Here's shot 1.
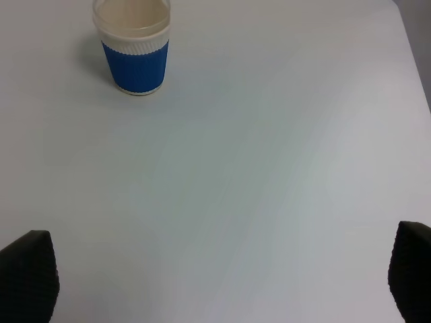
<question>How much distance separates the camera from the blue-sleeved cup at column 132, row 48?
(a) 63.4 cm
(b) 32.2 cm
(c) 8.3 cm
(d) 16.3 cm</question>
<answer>(b)</answer>
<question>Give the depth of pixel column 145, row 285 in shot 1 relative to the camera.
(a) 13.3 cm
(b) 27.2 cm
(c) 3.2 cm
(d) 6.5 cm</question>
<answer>(b)</answer>
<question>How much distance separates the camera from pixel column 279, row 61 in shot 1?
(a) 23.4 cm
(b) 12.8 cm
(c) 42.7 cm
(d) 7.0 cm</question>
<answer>(c)</answer>
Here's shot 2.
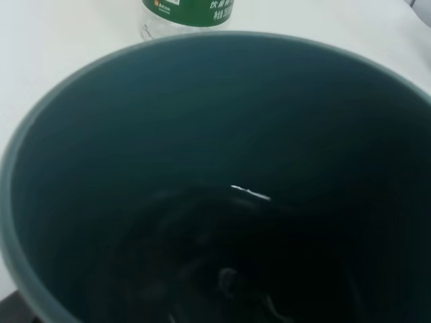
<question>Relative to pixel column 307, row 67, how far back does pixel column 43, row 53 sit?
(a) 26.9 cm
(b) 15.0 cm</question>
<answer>(b)</answer>
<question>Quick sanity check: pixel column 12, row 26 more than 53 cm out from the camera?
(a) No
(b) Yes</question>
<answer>(a)</answer>
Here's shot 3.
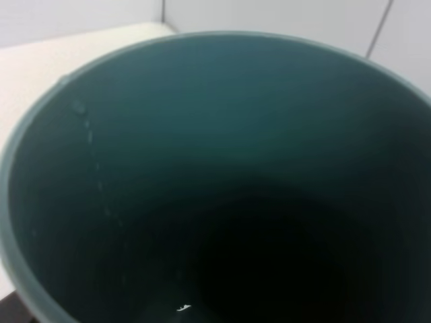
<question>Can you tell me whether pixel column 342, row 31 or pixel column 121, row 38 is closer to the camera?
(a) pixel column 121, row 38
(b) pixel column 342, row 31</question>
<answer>(b)</answer>
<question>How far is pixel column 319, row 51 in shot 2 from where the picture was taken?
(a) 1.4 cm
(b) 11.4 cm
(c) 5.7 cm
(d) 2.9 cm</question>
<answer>(b)</answer>
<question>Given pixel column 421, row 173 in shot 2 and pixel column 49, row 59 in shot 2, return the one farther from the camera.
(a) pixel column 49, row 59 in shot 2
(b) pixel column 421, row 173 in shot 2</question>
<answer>(a)</answer>
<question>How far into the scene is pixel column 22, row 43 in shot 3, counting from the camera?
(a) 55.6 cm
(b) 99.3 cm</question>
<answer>(a)</answer>
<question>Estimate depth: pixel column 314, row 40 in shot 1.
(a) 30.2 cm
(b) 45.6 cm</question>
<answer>(b)</answer>
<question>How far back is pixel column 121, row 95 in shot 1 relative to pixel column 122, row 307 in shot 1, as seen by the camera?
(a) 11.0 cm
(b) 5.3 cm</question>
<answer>(a)</answer>
